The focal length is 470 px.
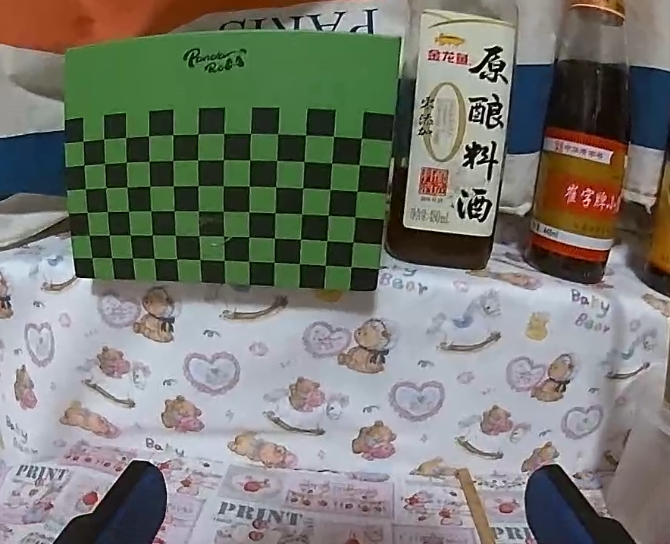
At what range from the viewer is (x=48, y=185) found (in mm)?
299

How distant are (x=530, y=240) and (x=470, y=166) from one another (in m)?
0.084

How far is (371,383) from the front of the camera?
28.9 cm

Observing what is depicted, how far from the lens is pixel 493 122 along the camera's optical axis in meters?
0.264

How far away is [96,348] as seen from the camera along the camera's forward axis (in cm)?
27.8

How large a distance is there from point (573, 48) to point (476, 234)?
153 mm

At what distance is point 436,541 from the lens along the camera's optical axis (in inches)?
9.73

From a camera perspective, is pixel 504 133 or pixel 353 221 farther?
pixel 504 133

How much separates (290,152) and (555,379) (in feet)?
0.735

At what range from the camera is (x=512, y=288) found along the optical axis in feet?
0.890

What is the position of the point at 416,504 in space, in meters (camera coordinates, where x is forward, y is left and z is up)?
(0.280, -0.055, -0.154)

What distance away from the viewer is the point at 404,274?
0.897 ft

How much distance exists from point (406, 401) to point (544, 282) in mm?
119

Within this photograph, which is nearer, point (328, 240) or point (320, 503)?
point (328, 240)

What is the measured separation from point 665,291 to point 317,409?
27.9 cm

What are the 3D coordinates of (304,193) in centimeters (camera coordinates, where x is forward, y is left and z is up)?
(22.8, 1.5, 3.9)

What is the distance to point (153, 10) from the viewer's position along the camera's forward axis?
26.5cm

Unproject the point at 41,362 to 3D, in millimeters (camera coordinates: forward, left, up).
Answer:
(278, 208, -57)

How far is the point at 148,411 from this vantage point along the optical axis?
29.3 cm

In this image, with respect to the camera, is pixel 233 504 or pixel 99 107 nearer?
pixel 99 107

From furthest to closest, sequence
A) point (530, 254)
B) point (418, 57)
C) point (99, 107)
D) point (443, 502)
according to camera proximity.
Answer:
point (530, 254) → point (443, 502) → point (418, 57) → point (99, 107)

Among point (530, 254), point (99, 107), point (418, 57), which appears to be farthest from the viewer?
point (530, 254)

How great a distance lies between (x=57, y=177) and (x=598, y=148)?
0.379 m
